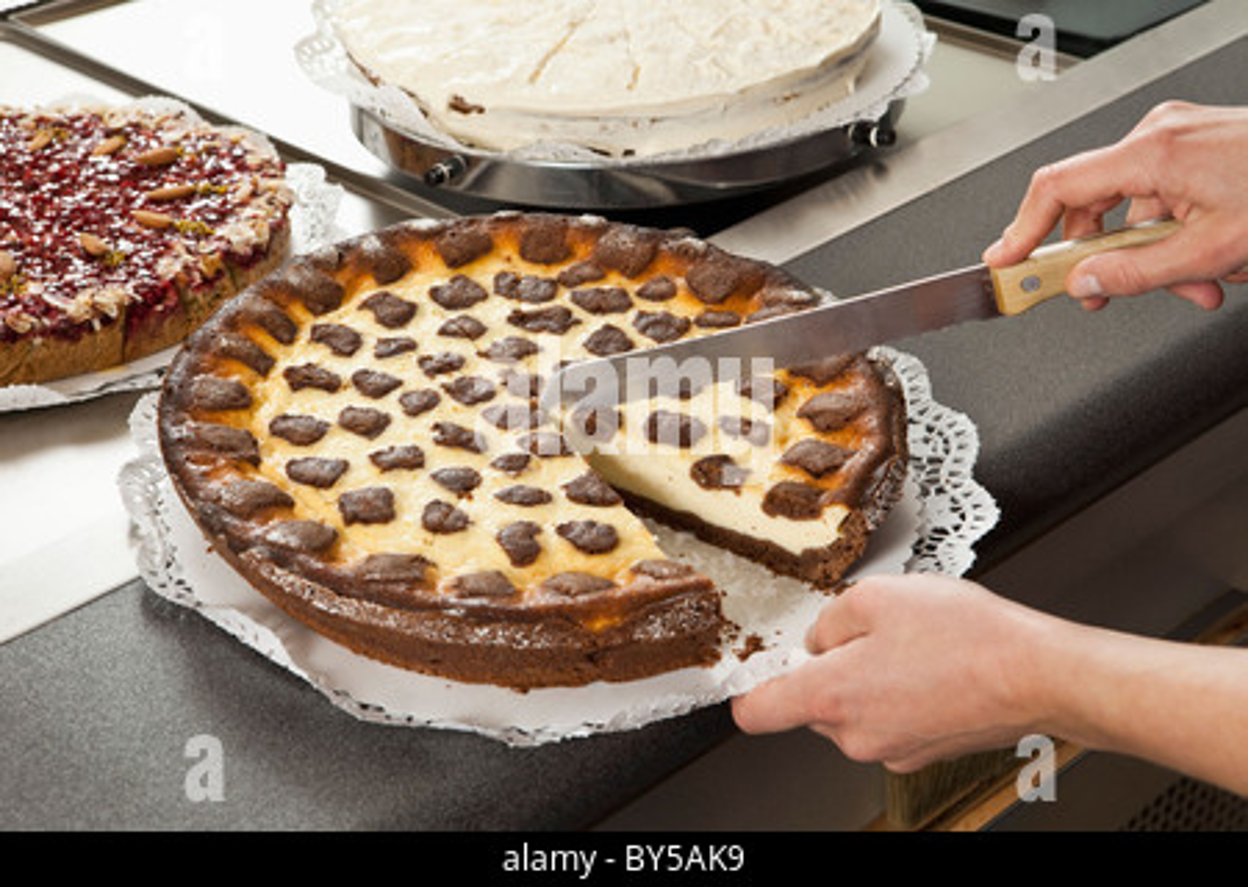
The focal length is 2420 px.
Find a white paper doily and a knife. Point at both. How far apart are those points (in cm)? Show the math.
White paper doily: at (594, 708), depth ≈ 84.9 cm
Knife: at (844, 325), depth ≈ 93.1 cm
Gap across the image ≈ 16.8 cm
Depth gap = 93.1 − 84.9 = 8.2 cm
Straight-line distance = √(gap across the image² + depth gap²) = √(16.8² + 8.2²) = 18.7 cm
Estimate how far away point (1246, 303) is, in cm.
105.8
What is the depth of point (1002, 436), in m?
0.974
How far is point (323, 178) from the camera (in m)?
1.141
